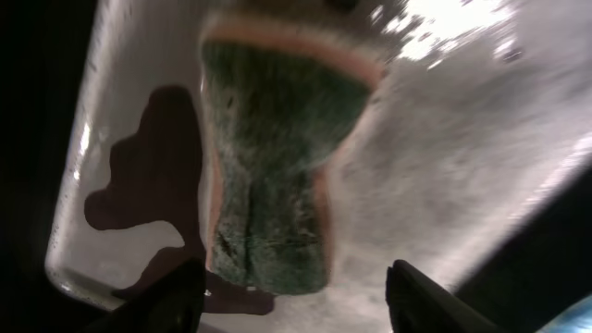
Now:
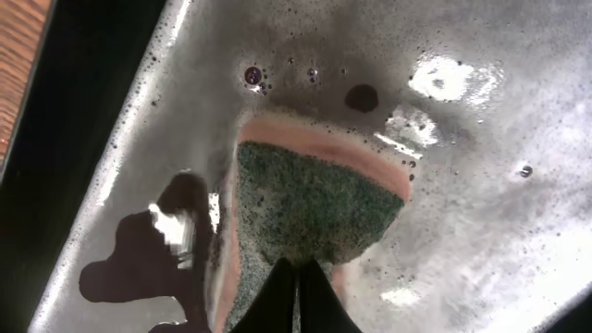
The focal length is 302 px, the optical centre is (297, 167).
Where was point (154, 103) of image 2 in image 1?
[125, 14]
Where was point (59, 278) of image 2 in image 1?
[65, 210]
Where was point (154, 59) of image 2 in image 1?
out of view
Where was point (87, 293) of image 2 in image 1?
[93, 223]
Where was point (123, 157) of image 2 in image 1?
[103, 80]
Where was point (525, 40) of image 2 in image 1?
out of view
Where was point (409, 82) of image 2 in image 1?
out of view
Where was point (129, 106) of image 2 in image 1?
[102, 21]
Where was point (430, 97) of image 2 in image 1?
out of view
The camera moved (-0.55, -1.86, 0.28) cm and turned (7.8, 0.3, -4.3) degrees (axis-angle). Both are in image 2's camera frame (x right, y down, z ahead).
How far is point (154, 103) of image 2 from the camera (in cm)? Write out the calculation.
Match in image 1: (125, 14)
Lens distortion: small
With the camera's turn undone = (125, 14) rotated by (-7.8, -0.3, 4.3) degrees = (143, 51)
Parallax in y = 51 − 103 = -52 px
Pixels from centre = 51 − 167 = -116 px
Depth = (focal length × move down − pixels from centre × move ahead) ÷ parallax = (302 × (-1.86) − (-116) × 0.28) ÷ (-52) = (-561.72 − (-32.48)) ÷ (-52) = -529.24 ÷ (-52) = 10.2 cm
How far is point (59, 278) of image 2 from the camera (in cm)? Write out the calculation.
Match in image 1: (65, 210)
Lens distortion: small
With the camera's turn undone = (65, 210) rotated by (-7.8, -0.3, 4.3) degrees = (52, 235)
Parallax in y = 235 − 278 = -43 px
Pixels from centre = 235 − 167 = 68 px
Depth = (focal length × move down − pixels from centre × move ahead) ÷ parallax = (302 × (-1.86) − 68 × 0.28) ÷ (-43) = (-561.72 − 19.04) ÷ (-43) = -580.76 ÷ (-43) = 13.5 cm
